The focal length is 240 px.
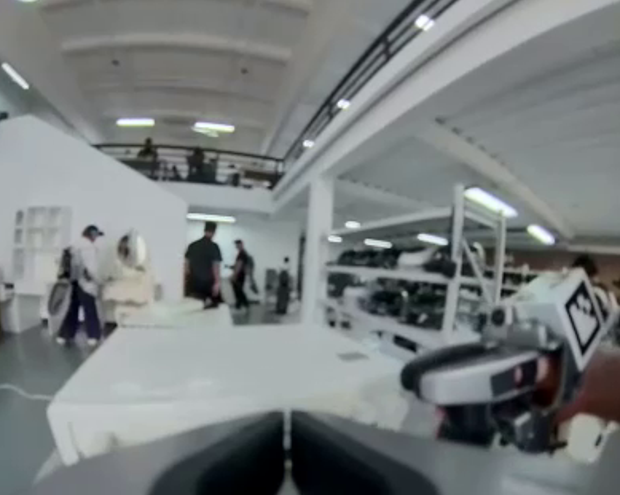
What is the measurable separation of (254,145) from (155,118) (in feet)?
11.22

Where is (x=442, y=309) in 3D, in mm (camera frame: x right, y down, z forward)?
(1038, 448, 1722)

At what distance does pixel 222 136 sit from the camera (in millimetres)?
7904

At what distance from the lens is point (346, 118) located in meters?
2.39

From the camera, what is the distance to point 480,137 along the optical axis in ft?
7.22

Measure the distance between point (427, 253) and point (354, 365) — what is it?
166.5 centimetres

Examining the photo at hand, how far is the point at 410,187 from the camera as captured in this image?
3.87 metres

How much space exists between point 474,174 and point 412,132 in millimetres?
1707

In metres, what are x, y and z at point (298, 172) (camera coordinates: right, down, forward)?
(-0.161, -1.175, 3.757)

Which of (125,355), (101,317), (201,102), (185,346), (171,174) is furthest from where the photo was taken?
(201,102)

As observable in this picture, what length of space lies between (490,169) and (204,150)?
208.05 inches

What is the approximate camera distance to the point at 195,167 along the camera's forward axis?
5.09 meters

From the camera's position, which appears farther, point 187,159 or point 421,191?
point 187,159

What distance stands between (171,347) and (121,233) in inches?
148.61

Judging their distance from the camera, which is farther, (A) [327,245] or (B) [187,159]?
(B) [187,159]

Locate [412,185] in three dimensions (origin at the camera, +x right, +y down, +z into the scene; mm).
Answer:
(1634, -1028, 3805)

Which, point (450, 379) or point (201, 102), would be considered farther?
point (201, 102)

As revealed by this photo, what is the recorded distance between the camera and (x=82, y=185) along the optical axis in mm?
2762

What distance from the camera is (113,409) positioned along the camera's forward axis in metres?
0.13

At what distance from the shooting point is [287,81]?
17.861ft

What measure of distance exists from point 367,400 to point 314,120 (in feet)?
14.70

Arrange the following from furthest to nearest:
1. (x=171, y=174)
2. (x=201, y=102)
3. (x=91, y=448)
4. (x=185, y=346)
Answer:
(x=201, y=102) → (x=171, y=174) → (x=185, y=346) → (x=91, y=448)

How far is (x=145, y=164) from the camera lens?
4494 millimetres
